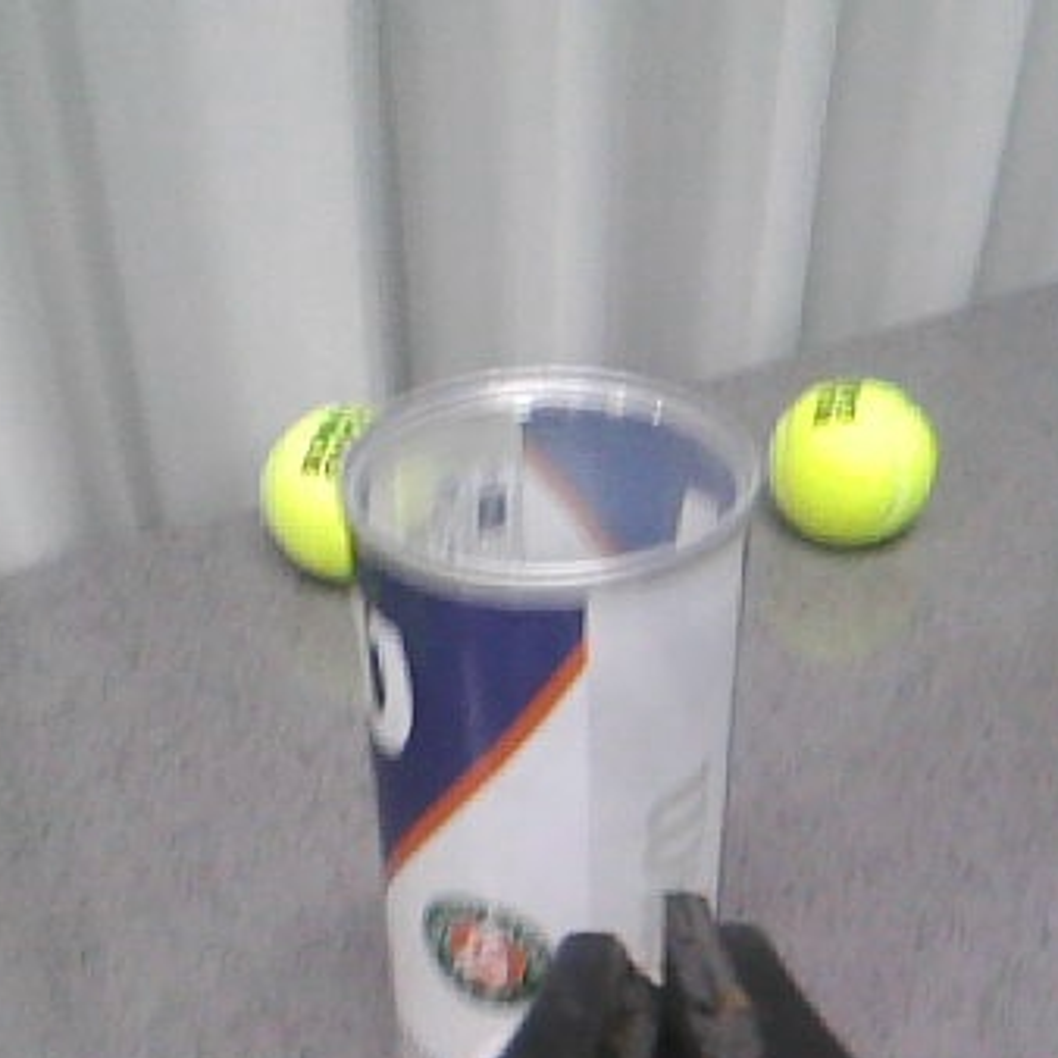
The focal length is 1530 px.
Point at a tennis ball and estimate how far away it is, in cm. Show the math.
Position in the image: (849, 446)
Edge pixels: (854, 380), (854, 546)
Span in pixels = 546 - 380 = 166 px
True span ≈ 6.6 cm
Distance from the camera = focal length · true span / span in pixels = 1530 · 6.6 / 166 = 60.8 cm
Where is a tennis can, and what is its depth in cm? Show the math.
Position in the image: (549, 514)
Edge pixels: (374, 768), (726, 735)
Span in pixels = √((726 - 374)² + (768 - 735)²) = 354 px
True span ≈ 6.6 cm
Distance from the camera = focal length · true span / span in pixels = 1530 · 6.6 / 354 = 28.5 cm
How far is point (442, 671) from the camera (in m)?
0.26
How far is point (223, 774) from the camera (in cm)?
51.3
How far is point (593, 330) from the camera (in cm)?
72.2
